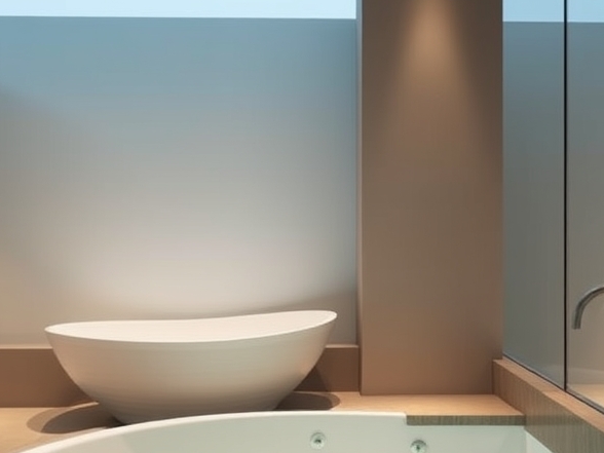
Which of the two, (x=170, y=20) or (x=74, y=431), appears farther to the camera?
(x=170, y=20)

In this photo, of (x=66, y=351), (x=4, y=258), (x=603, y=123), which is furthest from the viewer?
(x=4, y=258)

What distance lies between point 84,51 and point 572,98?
7.45 ft

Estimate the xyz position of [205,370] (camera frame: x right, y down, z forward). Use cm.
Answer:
(-36, 54, 371)

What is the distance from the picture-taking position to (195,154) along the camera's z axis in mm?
4611

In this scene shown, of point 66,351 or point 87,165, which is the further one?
point 87,165

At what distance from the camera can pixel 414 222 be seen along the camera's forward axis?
4.18 meters

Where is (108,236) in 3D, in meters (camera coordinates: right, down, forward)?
(-0.89, 0.05, 4.60)

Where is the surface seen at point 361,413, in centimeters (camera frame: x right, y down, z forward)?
(22, 71, 375)

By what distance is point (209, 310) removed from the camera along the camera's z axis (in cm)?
460

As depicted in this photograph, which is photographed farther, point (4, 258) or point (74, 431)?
point (4, 258)

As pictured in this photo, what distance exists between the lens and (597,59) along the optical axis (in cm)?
325

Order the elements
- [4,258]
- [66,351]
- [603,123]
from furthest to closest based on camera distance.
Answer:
[4,258] → [66,351] → [603,123]

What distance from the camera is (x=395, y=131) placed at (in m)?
4.19

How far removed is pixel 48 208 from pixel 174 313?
0.75m

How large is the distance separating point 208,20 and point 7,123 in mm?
1035

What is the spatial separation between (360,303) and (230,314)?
0.64 metres

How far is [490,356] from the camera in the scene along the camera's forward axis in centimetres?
422

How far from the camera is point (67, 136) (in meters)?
4.60

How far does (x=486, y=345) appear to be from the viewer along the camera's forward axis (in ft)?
13.8

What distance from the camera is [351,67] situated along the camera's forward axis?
4.63 meters

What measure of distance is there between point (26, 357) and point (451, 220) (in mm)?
1946

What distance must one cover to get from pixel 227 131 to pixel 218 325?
0.90m
